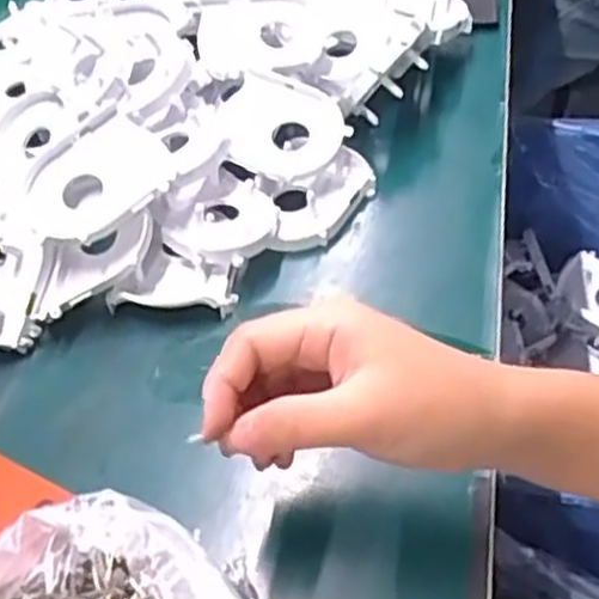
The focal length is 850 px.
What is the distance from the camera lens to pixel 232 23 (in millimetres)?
548

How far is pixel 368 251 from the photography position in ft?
1.618

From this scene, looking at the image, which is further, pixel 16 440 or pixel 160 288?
pixel 160 288

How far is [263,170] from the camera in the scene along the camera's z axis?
50.5 cm

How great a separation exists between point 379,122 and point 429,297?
153 mm

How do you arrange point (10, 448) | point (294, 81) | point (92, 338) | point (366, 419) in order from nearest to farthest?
point (366, 419) → point (10, 448) → point (92, 338) → point (294, 81)

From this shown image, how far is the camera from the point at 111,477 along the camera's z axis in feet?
1.358

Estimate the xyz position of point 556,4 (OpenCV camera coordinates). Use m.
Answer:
(0.301, -0.346, 0.974)

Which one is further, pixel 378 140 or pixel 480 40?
pixel 480 40

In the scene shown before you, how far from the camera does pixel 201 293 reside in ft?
1.550

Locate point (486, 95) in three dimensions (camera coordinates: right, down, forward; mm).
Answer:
(128, -141, 578)

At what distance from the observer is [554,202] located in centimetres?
82.1

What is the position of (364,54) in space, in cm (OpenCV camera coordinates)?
(4.2, -16.1, 55.2)

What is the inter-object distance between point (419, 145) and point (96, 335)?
24.6 cm

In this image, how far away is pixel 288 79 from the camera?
528 mm

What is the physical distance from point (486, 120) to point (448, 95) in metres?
0.051

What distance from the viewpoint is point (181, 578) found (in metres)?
0.286

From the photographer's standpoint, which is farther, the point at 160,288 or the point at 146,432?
the point at 160,288

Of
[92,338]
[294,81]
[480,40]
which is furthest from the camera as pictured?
[480,40]

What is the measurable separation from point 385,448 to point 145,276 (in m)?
0.216

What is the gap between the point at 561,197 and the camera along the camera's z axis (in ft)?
2.674

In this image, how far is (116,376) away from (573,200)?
1.735 feet

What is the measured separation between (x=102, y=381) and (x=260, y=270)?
0.358ft
